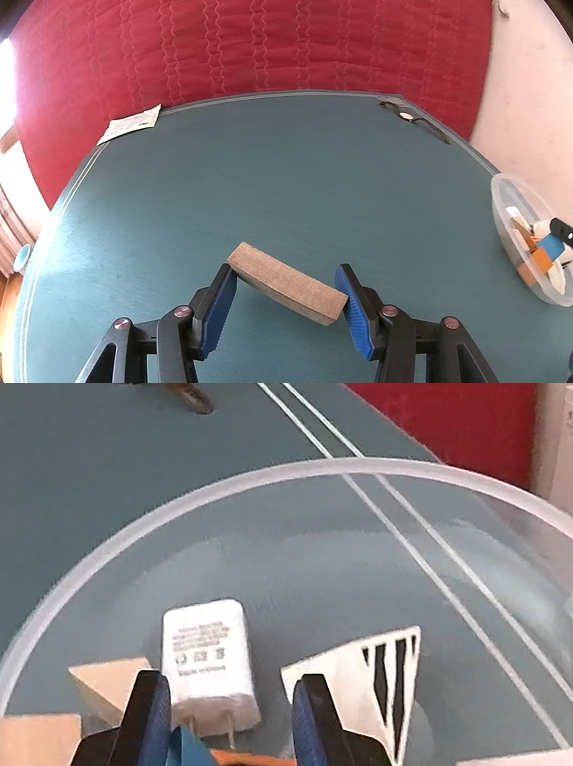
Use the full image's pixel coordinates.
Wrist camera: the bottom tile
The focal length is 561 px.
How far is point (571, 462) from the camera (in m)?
0.759
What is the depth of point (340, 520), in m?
0.231
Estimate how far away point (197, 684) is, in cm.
17.1
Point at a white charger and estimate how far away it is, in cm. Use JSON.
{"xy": [212, 664], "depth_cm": 17.7}
